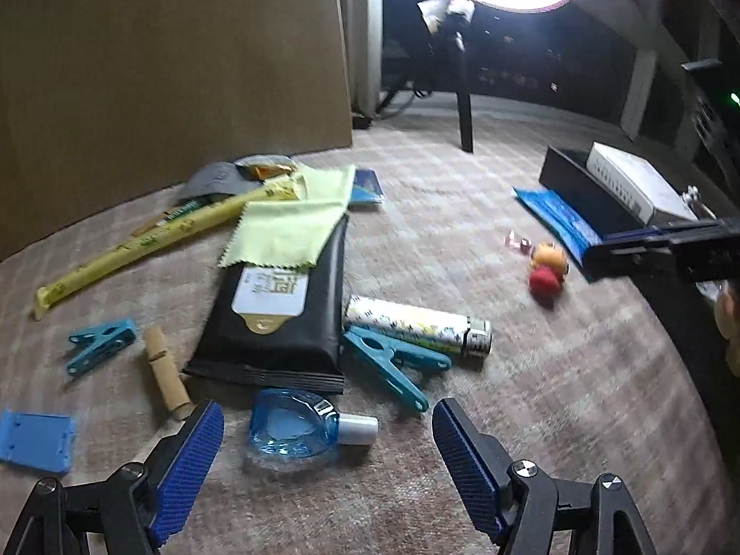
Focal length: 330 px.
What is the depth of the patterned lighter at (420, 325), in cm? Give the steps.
Physical span: about 8.1 cm
Edges: (346, 305), (491, 345)
Span in pixels = sqrt((491 - 346)^2 + (345 - 305)^2) = 150 px
Depth = focal length * physical span / span in pixels = 330 * 8.1 / 150 = 17.8 cm
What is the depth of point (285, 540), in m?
0.112
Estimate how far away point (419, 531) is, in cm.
11.2
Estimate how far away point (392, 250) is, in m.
0.220
